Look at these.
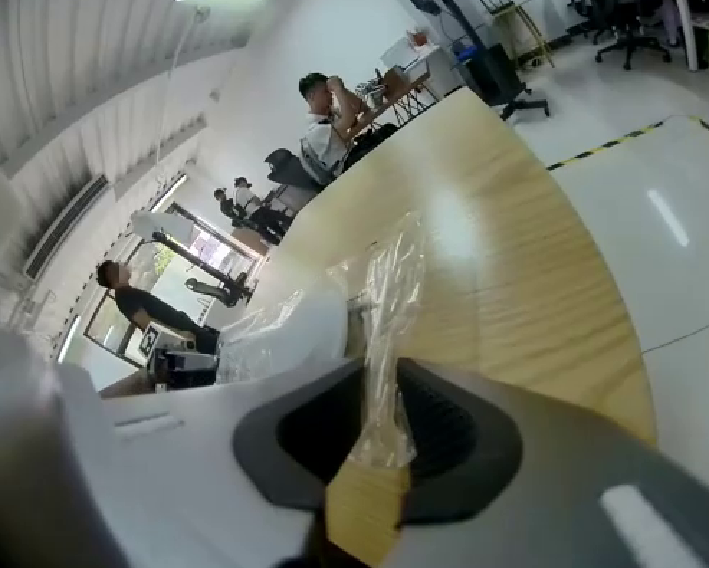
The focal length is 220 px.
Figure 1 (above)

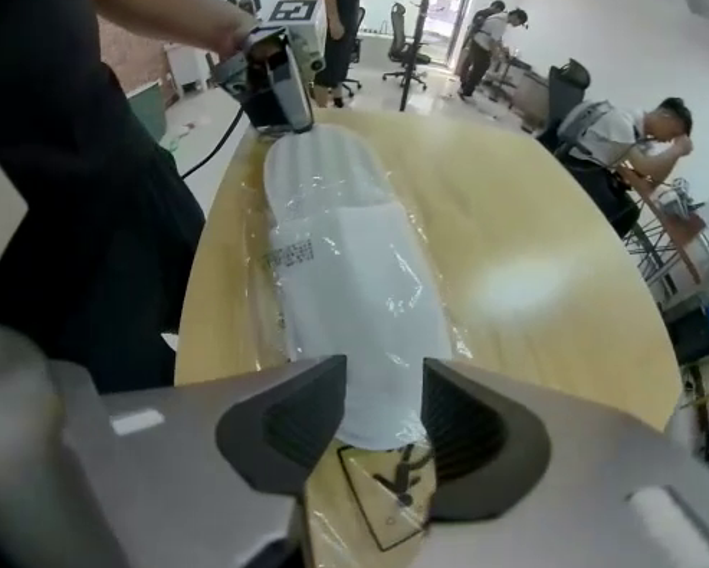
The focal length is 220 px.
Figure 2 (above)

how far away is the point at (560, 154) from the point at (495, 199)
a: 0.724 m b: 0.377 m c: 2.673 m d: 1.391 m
d
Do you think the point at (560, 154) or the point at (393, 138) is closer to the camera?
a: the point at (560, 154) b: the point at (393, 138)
b
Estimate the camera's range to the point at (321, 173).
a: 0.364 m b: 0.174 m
b
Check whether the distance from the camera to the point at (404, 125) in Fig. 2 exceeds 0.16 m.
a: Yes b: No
a
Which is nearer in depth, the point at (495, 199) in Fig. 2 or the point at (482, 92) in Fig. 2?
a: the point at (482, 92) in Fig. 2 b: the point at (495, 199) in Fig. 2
b
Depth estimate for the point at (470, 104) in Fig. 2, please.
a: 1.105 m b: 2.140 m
b
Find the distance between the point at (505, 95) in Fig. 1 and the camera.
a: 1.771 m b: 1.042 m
b
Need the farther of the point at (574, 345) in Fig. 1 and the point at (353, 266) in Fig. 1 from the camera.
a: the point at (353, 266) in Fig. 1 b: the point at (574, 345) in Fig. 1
a
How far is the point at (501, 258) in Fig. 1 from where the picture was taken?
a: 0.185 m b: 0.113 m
b
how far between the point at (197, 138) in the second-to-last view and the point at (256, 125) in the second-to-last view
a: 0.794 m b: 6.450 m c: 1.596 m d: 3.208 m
c
